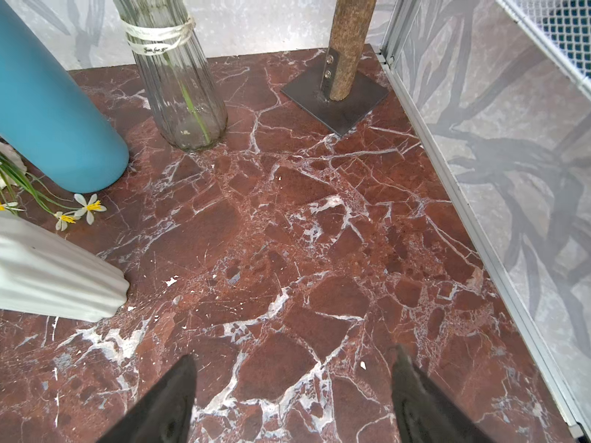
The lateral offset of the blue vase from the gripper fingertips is 9.9 inches to the left.
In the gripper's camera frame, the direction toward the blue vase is up.
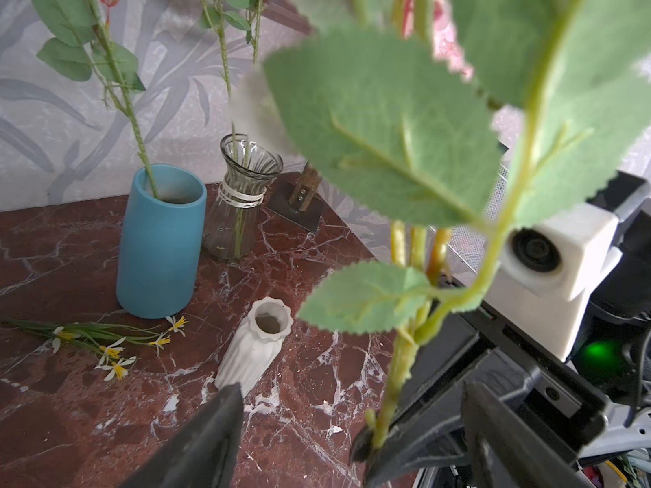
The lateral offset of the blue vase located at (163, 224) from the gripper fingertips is 8.5 inches to the left.
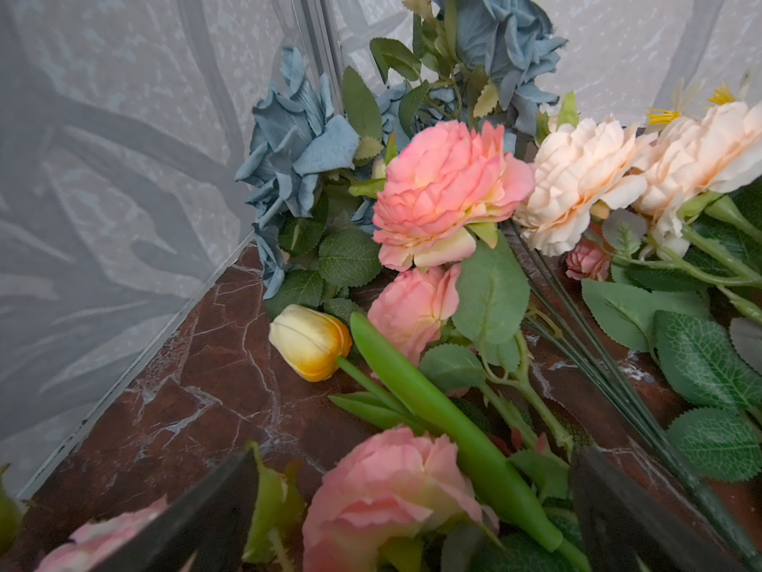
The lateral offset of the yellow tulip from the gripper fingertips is 2.1 inches to the left.
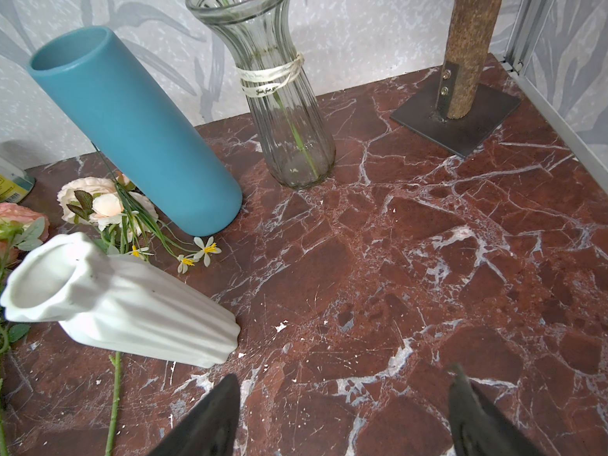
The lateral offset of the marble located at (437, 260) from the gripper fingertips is 4.4 inches to the right.
